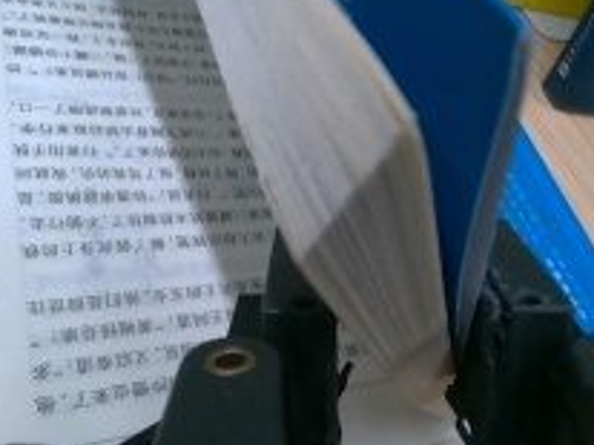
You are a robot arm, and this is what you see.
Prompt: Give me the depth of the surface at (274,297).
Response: I'd estimate 80 mm.

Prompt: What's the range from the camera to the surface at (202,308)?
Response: Somewhere near 163 mm.

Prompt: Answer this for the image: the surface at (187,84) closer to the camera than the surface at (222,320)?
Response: No.

